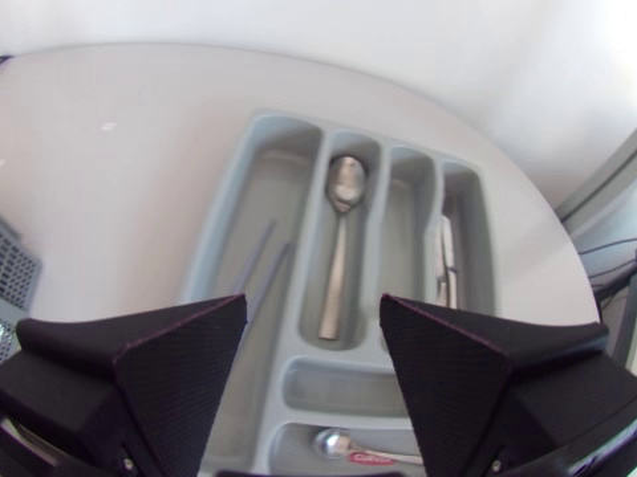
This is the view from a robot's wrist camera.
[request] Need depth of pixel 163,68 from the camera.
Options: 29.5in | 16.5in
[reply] 16.5in
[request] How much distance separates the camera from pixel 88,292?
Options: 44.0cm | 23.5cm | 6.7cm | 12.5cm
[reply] 23.5cm
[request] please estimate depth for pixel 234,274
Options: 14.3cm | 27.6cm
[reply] 27.6cm
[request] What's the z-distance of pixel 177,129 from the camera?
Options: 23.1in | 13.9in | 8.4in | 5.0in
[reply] 13.9in
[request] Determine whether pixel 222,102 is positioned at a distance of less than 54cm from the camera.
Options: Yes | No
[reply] Yes
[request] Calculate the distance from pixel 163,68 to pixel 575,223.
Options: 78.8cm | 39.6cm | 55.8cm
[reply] 78.8cm
